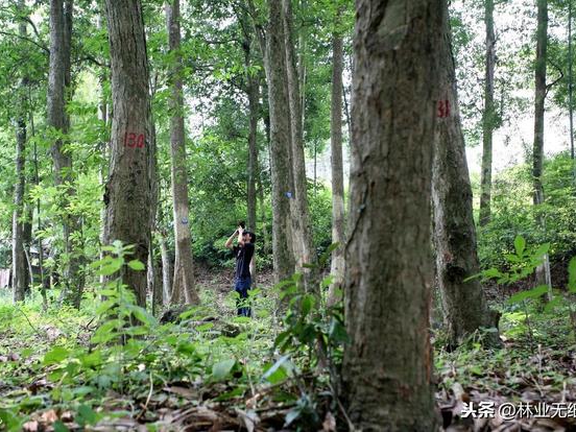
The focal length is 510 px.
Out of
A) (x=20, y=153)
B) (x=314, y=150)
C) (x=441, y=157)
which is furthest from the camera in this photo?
(x=314, y=150)

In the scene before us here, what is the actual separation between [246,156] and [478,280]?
15839mm

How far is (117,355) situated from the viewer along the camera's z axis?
255 cm

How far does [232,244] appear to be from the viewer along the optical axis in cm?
1131

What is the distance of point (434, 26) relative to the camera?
1930 mm

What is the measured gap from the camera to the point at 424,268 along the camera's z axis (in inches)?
73.8

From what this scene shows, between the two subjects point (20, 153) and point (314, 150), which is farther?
point (314, 150)

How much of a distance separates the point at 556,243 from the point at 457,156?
421 inches

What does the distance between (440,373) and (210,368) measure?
4.49 ft

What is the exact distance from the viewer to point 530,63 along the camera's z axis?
20335 millimetres

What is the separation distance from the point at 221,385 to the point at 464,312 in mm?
2625

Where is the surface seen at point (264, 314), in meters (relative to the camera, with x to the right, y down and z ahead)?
(-0.14, 0.59, 3.02)

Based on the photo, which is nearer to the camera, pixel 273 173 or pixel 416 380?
pixel 416 380

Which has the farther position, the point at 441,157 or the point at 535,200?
the point at 535,200

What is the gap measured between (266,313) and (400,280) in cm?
136

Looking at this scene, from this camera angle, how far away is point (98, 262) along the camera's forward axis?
226 centimetres

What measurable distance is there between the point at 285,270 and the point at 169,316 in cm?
203

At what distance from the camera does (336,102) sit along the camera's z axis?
14.4 metres

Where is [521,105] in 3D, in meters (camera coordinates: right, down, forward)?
(9.71, -4.59, 21.24)

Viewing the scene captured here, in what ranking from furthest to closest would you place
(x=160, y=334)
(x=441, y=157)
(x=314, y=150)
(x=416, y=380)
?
(x=314, y=150), (x=441, y=157), (x=160, y=334), (x=416, y=380)

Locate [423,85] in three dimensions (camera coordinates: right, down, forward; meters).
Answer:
(0.50, -0.49, 1.89)

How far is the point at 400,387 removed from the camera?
70.5 inches

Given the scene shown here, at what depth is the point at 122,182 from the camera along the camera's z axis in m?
4.42
